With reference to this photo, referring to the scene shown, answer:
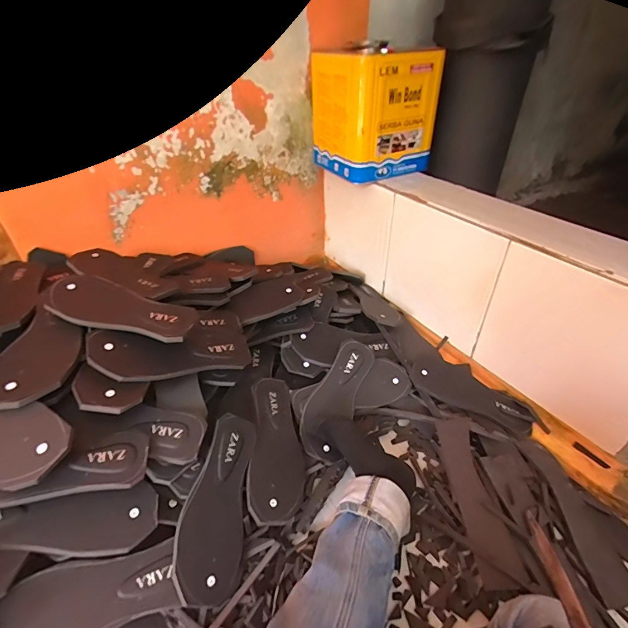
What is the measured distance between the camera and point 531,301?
0.68m

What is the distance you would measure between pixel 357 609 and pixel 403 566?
18.0 centimetres

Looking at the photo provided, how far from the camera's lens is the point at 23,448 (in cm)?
44.7

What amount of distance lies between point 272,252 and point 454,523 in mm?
813

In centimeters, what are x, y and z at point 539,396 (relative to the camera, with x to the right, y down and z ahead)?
(44.5, 16.3, 71.8)

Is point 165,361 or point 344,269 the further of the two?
point 344,269

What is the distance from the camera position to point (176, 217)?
903 millimetres

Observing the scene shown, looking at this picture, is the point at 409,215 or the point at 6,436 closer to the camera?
the point at 6,436

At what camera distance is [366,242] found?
1.00 m

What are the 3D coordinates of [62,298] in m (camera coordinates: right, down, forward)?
(-0.407, -0.025, 0.587)

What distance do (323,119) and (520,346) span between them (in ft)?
2.28

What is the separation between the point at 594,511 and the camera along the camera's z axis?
23.89 inches

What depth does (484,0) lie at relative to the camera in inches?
31.42

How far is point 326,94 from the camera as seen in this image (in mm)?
840

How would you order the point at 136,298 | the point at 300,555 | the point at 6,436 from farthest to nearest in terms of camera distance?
the point at 136,298 → the point at 300,555 → the point at 6,436

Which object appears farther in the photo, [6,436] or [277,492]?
[277,492]

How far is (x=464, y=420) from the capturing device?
0.70 meters

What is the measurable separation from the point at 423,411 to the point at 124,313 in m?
0.59

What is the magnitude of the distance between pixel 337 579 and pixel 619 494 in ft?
1.68

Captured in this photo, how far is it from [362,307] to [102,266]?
0.56 m

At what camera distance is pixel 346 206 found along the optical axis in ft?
3.34

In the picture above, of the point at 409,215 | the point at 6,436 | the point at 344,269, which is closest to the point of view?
the point at 6,436

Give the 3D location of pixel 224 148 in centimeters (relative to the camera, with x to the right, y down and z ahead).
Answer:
(-21.7, -40.2, 87.9)
